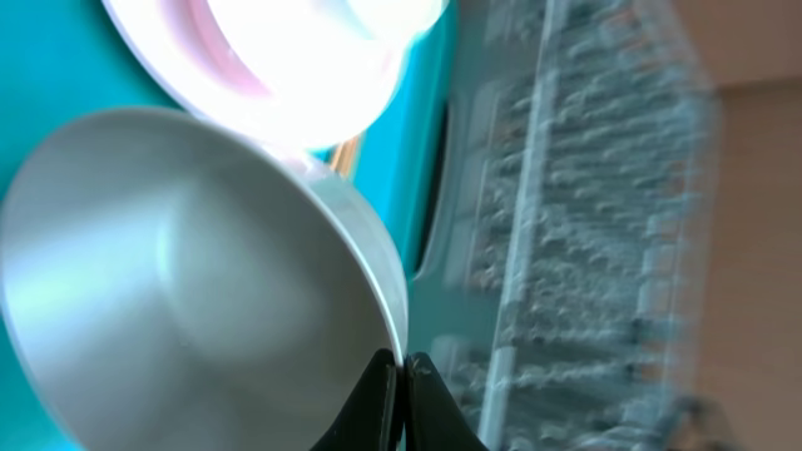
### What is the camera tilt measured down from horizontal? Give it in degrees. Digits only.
48

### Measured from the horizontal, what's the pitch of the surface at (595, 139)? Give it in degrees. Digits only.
5

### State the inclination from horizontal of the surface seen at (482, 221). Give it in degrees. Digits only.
80

